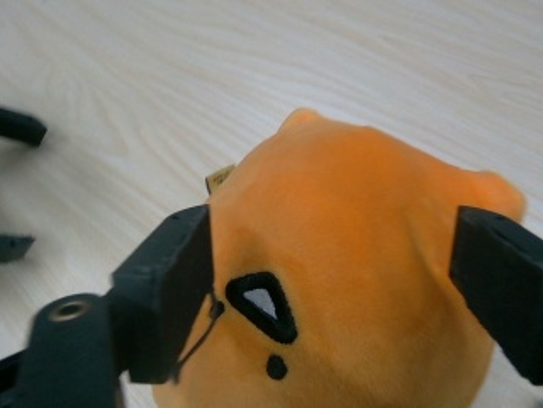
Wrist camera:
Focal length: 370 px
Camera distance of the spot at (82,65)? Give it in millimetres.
314 millimetres
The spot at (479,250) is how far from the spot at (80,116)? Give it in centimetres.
29.2 centimetres
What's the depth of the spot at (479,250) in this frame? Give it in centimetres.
8.1 centimetres
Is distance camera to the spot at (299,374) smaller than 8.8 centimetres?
no
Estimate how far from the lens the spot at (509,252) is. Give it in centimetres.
7.1 centimetres
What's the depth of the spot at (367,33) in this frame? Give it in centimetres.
28.2 centimetres
